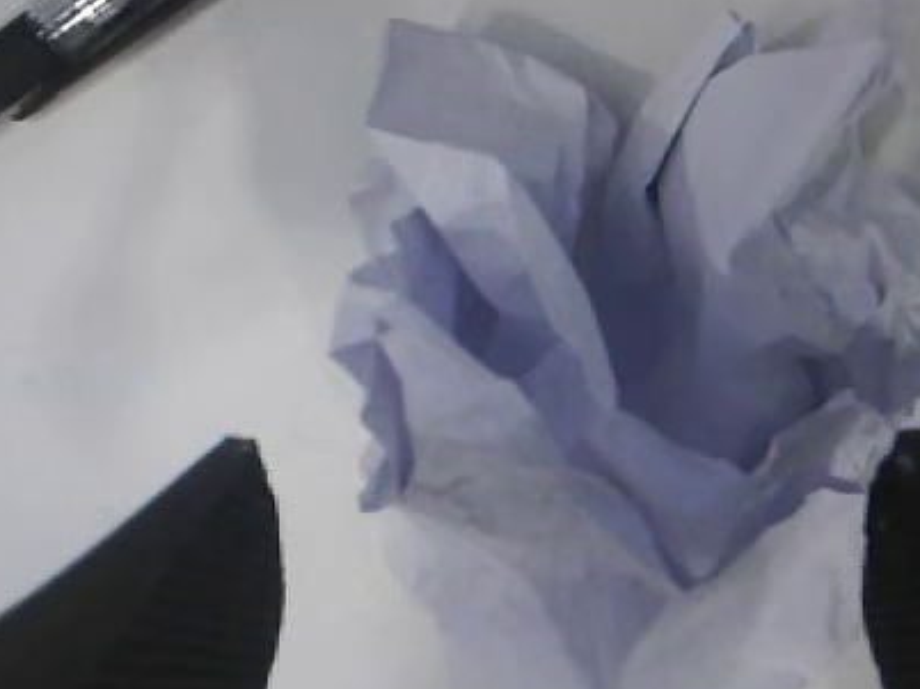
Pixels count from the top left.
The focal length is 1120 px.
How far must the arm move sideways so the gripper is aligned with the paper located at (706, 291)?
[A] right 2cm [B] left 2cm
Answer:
[A]
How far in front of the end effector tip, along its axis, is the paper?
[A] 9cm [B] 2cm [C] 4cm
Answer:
[C]
